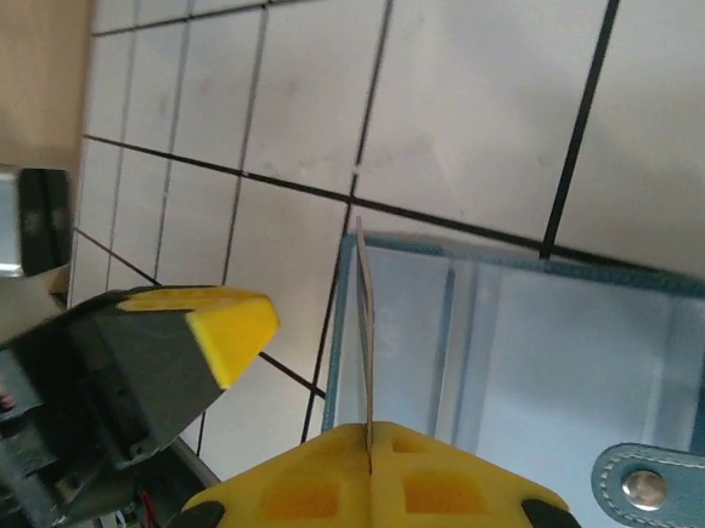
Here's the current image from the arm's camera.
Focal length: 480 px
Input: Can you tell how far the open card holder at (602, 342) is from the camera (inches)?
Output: 5.8 inches.
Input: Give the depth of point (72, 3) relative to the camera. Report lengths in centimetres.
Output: 53.7 centimetres.
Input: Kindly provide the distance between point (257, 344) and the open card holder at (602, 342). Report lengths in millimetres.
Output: 130 millimetres.
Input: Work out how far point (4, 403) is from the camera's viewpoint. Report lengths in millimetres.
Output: 162 millimetres.
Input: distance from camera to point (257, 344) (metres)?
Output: 0.201 metres.
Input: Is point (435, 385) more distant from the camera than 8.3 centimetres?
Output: Yes.
